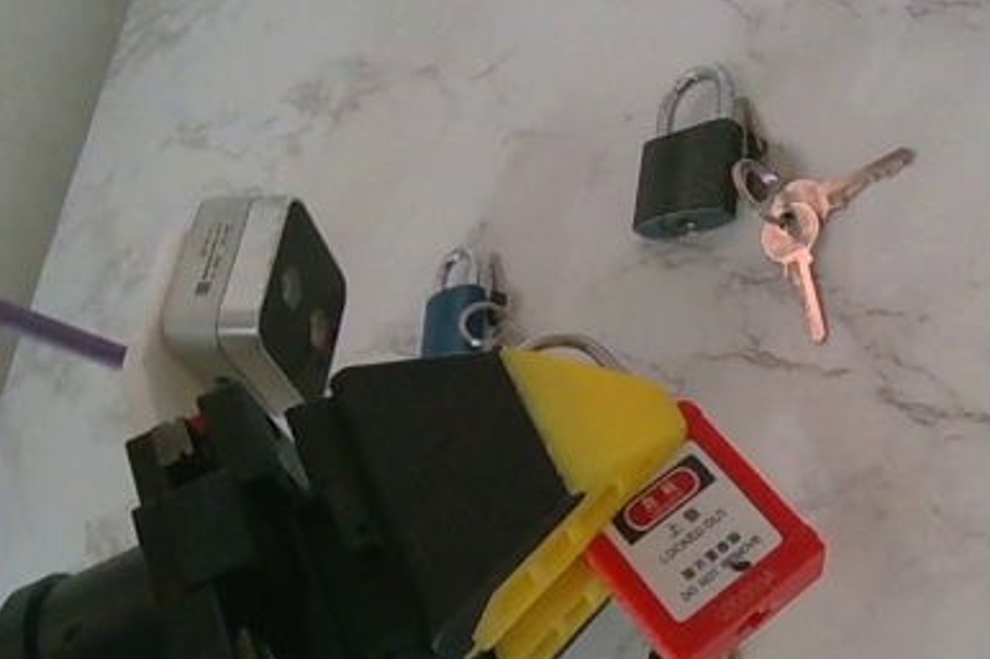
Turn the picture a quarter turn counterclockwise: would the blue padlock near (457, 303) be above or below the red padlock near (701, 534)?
below
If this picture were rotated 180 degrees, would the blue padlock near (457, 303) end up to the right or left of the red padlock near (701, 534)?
right
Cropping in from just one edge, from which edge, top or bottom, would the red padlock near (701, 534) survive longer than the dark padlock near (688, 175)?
top
